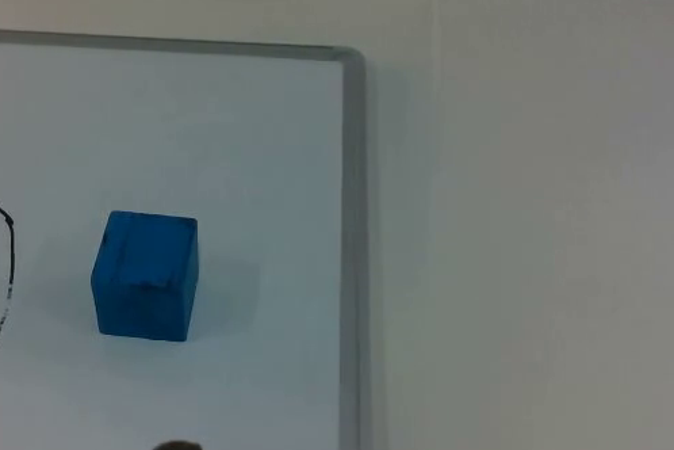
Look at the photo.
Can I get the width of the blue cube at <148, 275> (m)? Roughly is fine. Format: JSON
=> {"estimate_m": 0.06}
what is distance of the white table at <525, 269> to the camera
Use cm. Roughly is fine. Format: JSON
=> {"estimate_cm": 50}
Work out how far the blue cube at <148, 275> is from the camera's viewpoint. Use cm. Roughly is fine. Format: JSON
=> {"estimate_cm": 42}
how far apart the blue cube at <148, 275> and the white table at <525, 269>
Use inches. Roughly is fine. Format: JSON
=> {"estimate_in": 9}
